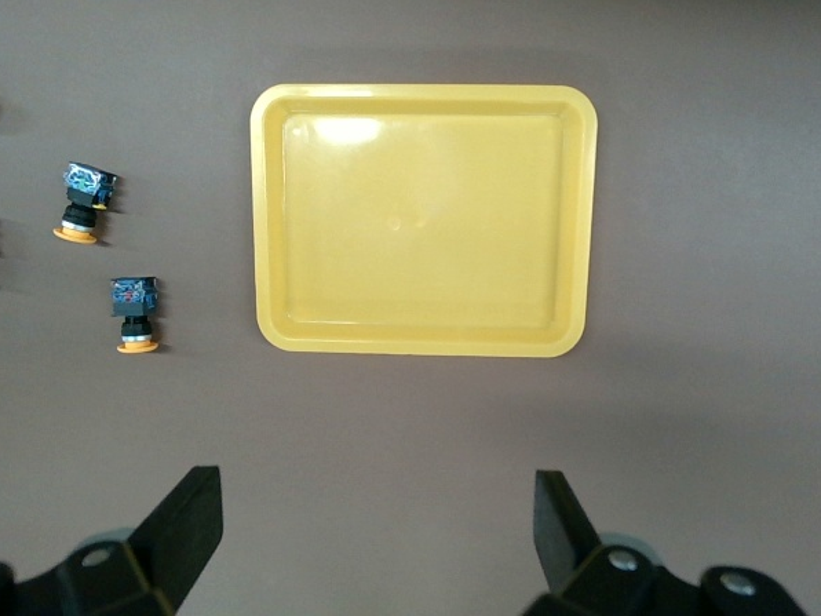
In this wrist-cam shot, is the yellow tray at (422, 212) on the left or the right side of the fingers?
right
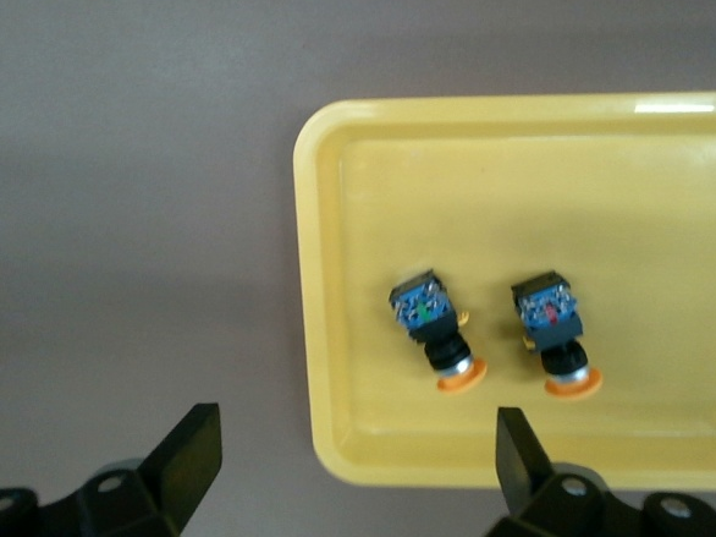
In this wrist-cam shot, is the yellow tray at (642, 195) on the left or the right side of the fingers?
right
